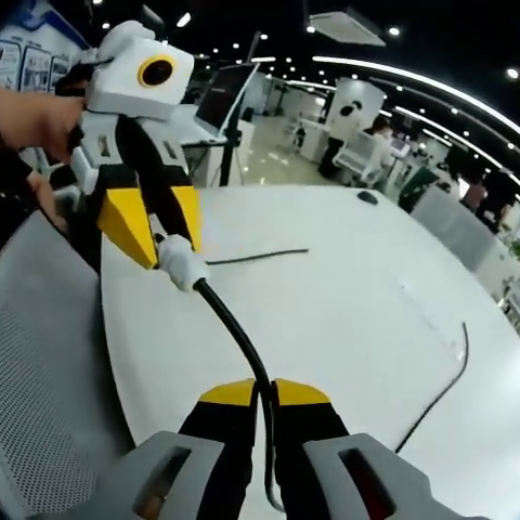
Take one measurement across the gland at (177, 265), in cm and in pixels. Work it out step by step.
True size ≈ 1.8 cm
Opposite edges: (168, 274), (193, 251)
Size in pixels = √((193 − 168)² + (274 − 251)²) = 34 px
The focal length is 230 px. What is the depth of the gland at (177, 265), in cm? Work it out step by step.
Depth = focal length × true size / size in pixels = 230 × 1.8 / 34 = 12.2 cm
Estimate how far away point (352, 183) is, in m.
2.761
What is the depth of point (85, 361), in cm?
21.8
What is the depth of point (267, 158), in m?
3.471
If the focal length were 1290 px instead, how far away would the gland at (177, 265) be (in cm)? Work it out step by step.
Depth = focal length × true size / size in pixels = 1290 × 1.8 / 34 = 68.3 cm
